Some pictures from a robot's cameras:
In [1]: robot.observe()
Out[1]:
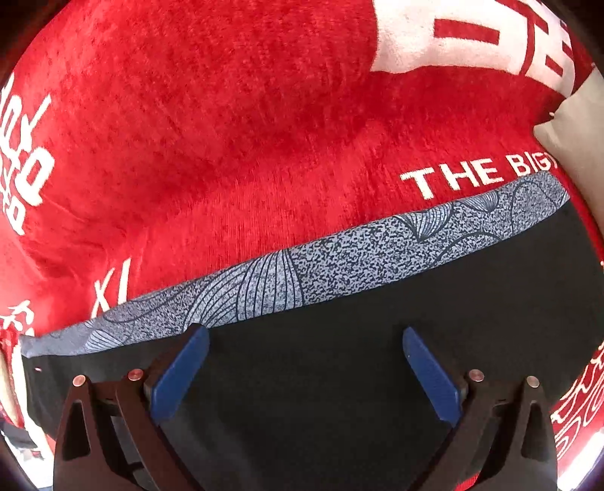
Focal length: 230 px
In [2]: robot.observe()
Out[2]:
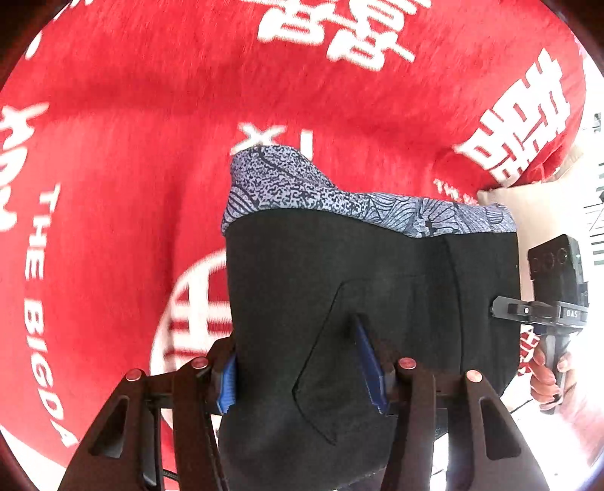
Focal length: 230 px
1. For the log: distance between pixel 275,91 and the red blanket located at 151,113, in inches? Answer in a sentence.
My estimate is 6in.
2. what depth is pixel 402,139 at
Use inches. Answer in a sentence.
The camera is 13in from pixel 402,139.
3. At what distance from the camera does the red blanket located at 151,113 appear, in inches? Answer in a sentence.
The red blanket located at 151,113 sits about 8in away.
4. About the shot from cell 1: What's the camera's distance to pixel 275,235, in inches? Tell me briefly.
Roughly 6in from the viewpoint.
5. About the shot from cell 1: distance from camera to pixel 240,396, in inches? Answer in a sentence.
It's about 4in away.
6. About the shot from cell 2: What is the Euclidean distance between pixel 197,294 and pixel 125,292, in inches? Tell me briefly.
~3in
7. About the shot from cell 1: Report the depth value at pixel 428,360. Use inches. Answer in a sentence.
It's about 3in away.
